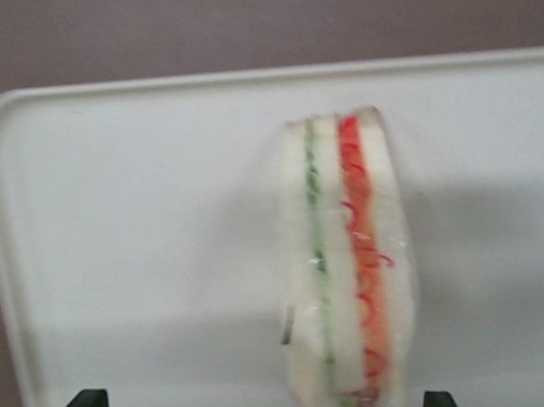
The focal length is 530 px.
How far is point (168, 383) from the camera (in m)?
0.304
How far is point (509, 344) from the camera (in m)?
0.290
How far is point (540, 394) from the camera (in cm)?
29.6
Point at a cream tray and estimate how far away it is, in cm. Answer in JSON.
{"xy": [142, 236], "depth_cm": 28.4}
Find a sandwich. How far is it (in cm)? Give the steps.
Pixel: (347, 269)
Edges: (286, 272), (413, 270)
Size in pixels = √((413 − 286)² + (272 − 270)²) = 127 px
True size ≈ 5.6 cm
Depth = focal length × true size / size in pixels = 530 × 5.6 / 127 = 23.4 cm
